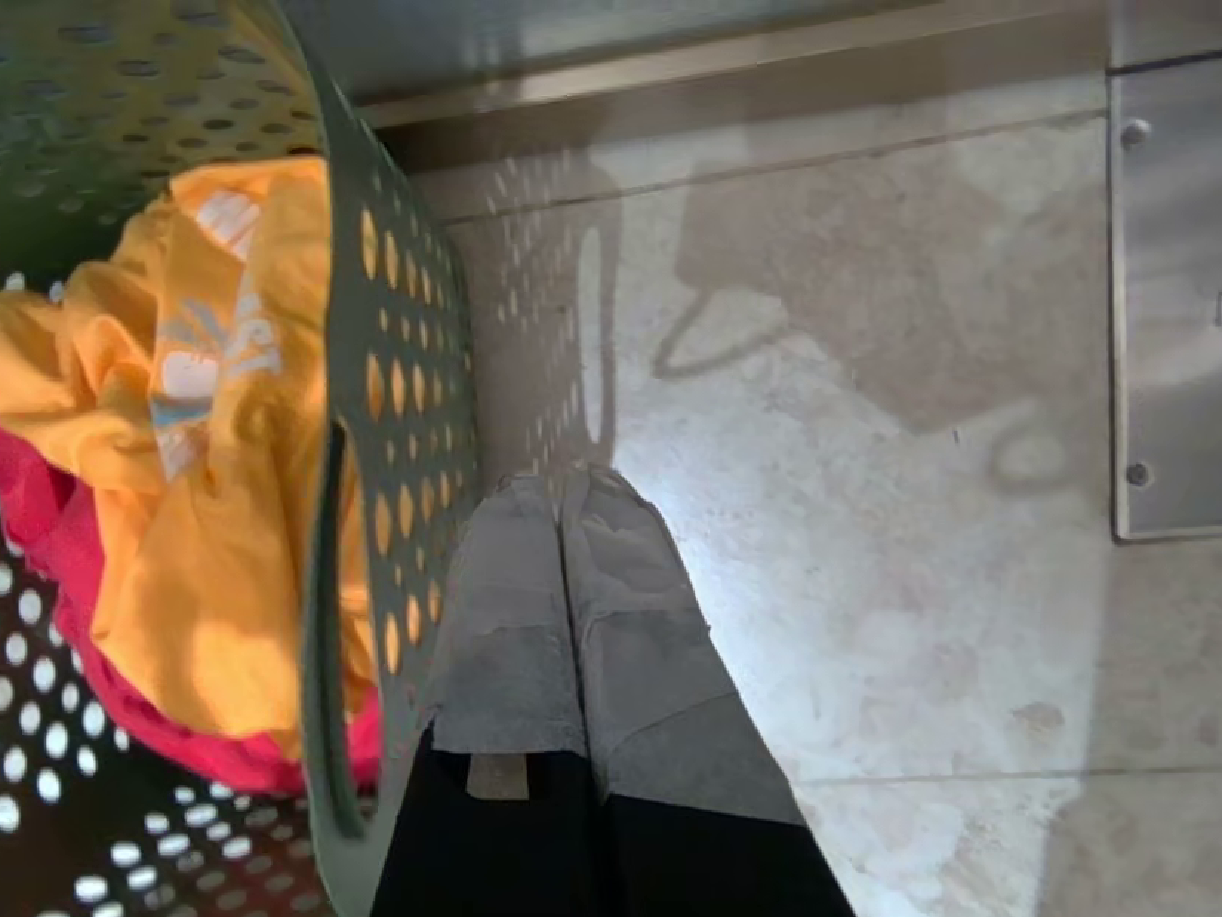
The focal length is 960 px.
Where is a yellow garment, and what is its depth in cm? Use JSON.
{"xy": [179, 342], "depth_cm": 42.6}
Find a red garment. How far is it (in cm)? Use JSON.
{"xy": [48, 513], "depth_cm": 45.8}
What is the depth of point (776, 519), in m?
0.524
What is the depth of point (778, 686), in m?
0.538
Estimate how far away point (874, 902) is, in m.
0.549
